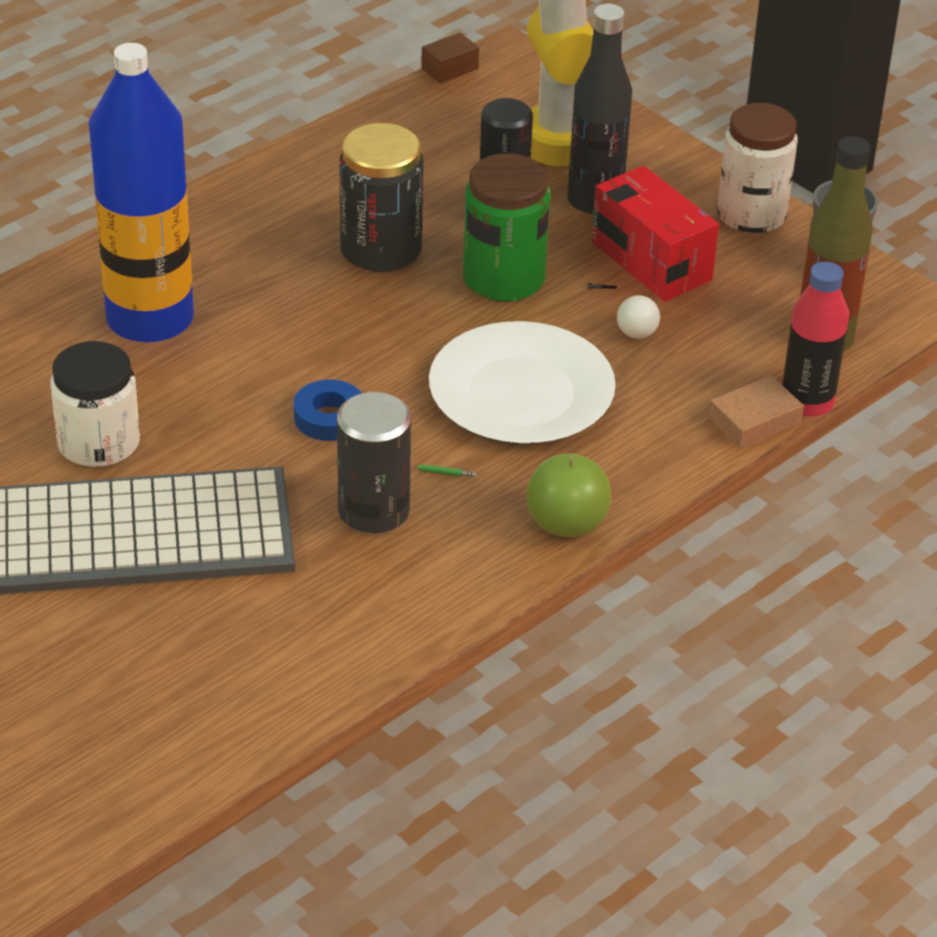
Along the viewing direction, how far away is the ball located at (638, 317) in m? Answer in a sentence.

The depth is 2.53 m.

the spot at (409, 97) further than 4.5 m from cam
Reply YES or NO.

NO

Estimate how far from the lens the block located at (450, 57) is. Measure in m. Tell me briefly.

Estimated at 2.87 m.

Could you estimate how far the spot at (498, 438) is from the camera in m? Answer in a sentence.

The depth is 2.42 m.

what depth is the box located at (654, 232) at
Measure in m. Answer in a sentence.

That's 2.57 m.

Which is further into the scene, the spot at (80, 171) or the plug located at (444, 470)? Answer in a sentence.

The spot at (80, 171) is deeper.

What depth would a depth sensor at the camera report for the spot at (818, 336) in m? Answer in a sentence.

The spot at (818, 336) sits about 2.41 m away.

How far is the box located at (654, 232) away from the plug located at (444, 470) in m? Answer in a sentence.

It comes to 0.36 m.

